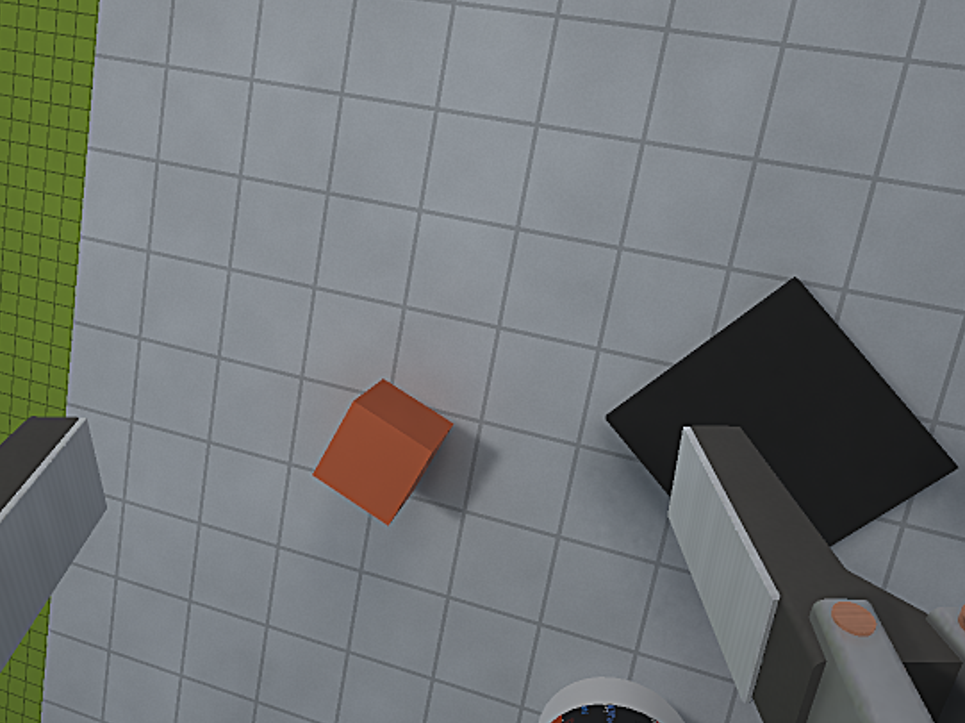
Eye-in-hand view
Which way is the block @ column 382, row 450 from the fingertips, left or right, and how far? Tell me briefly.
1.2 cm left.

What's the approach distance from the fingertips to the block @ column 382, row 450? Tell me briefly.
9.4 cm along the approach axis.

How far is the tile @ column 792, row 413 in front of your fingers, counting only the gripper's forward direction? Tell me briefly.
Around 9.4 cm forward.

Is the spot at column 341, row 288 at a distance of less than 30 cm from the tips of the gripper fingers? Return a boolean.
True

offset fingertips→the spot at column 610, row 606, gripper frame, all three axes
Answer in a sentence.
Go 6.9 cm right, 12.9 cm down and 8.9 cm forward.

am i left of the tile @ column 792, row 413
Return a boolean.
True

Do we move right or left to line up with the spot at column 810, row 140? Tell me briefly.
Right!

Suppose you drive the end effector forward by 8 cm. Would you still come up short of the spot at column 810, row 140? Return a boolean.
True

